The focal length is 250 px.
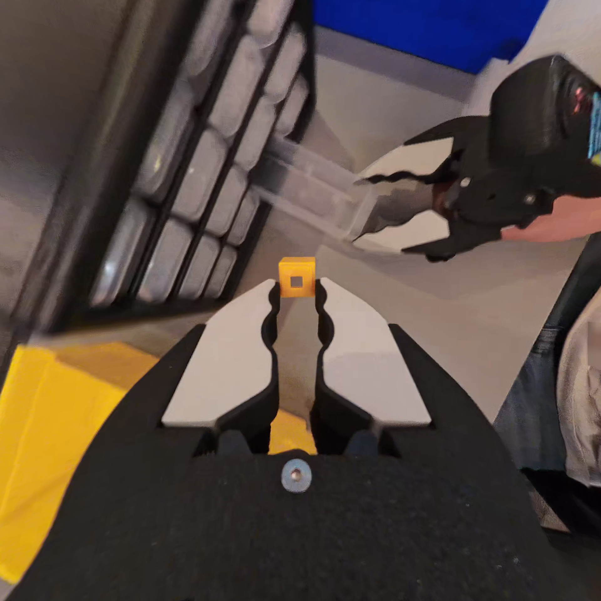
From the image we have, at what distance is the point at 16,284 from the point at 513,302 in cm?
40.3

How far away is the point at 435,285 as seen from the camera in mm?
294

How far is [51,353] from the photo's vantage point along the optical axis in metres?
0.232

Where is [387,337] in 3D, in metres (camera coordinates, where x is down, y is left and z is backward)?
(0.013, -0.030, -0.088)

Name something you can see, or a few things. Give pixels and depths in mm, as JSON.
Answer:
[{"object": "yellow bin", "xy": [65, 406], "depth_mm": 285}, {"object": "small orange cube", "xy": [297, 277], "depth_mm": 137}, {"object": "black cabinet", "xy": [208, 182], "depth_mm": 168}, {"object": "drawer", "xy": [312, 185], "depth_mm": 285}]

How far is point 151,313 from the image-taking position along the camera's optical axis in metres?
0.164

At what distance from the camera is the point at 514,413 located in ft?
1.224

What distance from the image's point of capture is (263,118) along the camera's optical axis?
205mm

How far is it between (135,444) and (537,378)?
0.494m

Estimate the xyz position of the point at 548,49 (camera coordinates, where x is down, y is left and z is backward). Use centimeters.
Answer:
(-27.5, -27.2, -27.6)

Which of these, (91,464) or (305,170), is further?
(305,170)

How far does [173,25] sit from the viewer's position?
3.91 inches

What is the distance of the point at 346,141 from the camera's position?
29.9 centimetres

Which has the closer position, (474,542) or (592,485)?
(474,542)

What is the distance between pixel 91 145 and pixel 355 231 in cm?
21.4

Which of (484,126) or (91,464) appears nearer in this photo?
(91,464)

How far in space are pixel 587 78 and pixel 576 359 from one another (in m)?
0.378

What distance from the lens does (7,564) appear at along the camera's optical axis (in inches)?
9.41
